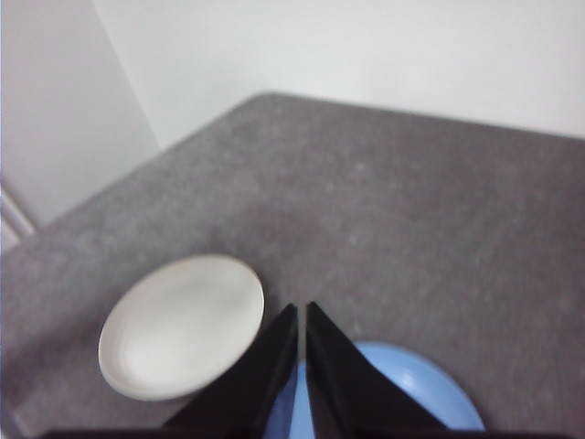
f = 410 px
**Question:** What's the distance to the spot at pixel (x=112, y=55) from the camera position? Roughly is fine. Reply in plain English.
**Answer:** Estimated at 130 centimetres.

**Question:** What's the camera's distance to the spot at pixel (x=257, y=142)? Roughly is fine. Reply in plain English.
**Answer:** 84 centimetres or so.

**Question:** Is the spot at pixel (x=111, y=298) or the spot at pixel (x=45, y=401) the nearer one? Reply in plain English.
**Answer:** The spot at pixel (x=45, y=401) is nearer the lens.

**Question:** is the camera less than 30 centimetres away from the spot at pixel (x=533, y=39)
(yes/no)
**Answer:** No.

